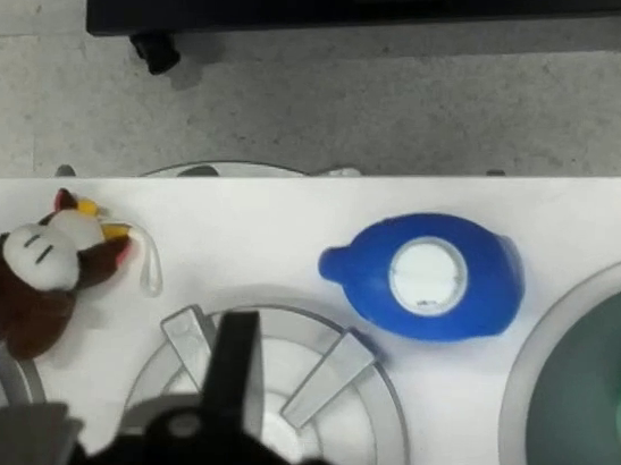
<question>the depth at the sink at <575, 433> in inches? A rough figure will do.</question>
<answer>14 in</answer>
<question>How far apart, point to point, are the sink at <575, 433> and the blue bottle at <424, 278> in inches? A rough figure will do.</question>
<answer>6 in</answer>
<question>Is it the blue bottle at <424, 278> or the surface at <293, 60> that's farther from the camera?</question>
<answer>The surface at <293, 60></answer>
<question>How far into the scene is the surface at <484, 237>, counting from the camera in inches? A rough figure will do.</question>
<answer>12 in</answer>
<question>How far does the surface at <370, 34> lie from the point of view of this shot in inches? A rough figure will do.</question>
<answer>34 in</answer>
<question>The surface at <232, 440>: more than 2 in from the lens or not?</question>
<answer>Yes</answer>
